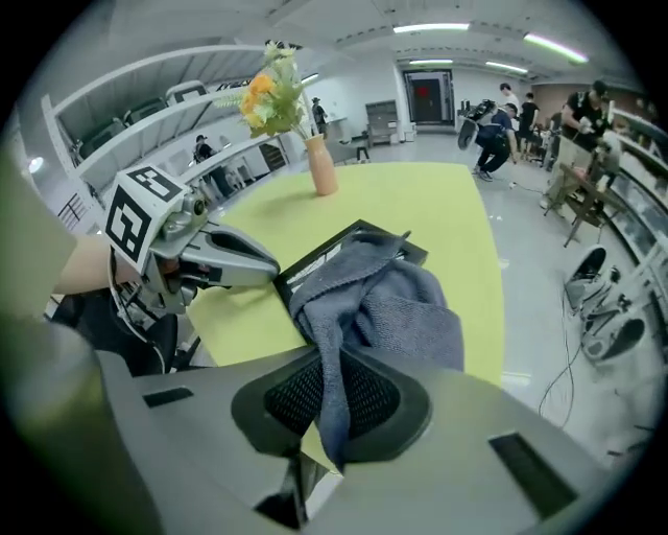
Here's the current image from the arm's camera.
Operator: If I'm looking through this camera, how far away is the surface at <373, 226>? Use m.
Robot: approx. 0.222 m
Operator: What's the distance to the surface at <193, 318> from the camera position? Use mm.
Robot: approx. 198 mm
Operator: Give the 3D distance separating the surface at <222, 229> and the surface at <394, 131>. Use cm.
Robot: approx. 526.6 cm
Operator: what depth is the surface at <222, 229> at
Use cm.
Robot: approx. 16.5 cm
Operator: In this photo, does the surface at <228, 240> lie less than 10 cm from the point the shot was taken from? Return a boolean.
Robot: false
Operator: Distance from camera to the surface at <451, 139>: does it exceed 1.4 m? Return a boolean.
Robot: true
